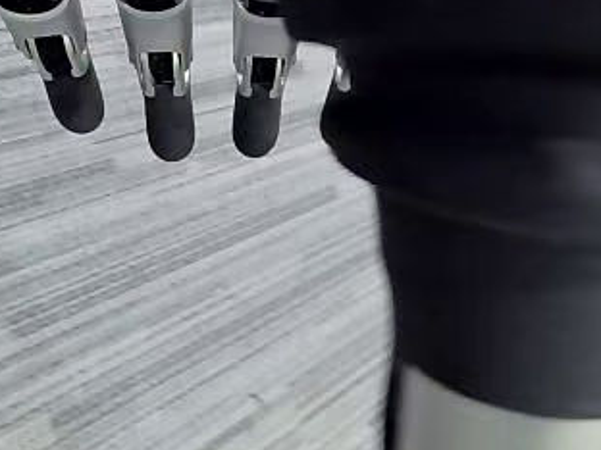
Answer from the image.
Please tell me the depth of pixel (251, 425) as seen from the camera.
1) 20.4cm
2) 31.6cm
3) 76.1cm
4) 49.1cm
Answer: 3) 76.1cm
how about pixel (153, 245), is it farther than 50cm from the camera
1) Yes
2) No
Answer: 1) Yes
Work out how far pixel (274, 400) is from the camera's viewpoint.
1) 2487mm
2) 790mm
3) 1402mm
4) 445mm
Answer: 2) 790mm
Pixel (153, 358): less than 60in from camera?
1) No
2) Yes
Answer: 2) Yes
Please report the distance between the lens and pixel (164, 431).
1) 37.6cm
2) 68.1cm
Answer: 2) 68.1cm
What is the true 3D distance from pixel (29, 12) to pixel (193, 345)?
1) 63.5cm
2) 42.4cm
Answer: 1) 63.5cm
